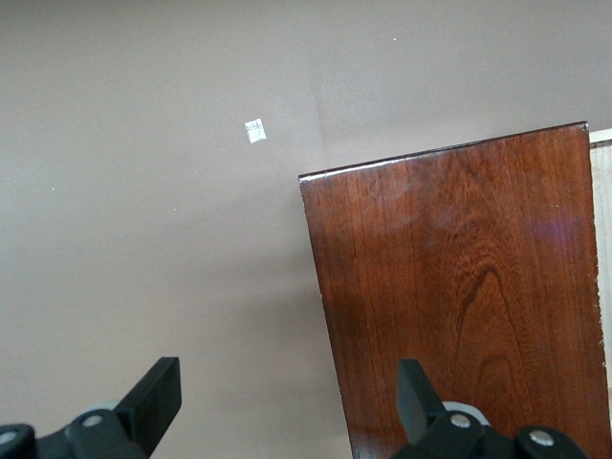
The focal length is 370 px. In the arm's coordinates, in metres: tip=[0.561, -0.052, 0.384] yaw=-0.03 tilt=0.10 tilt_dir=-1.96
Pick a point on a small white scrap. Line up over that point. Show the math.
Small white scrap: pixel (255, 131)
Going straight down, the gripper lands at: (311, 227)
Offset right in the image ≈ -0.077 m
Offset up in the image ≈ 0.139 m
Image right, in the arm's axes = (cos(yaw), sin(yaw)) = (cos(-0.03), sin(-0.03)) = (1.000, -0.030)
Image up, in the arm's axes = (-sin(yaw), cos(yaw)) = (0.030, 1.000)
Move = offset right · image right + offset up · image up = -0.077 · (1.000, -0.030) + 0.139 · (0.030, 1.000) = (-0.073, 0.141) m
New position = tip + move = (0.561, -0.052) + (-0.073, 0.141) = (0.488, 0.089) m
Length of the move = √((-0.073)² + 0.141²) = 0.159 m
Lined up before moving (within 0.02 m)? 0.159 ≥ 0.02, so no
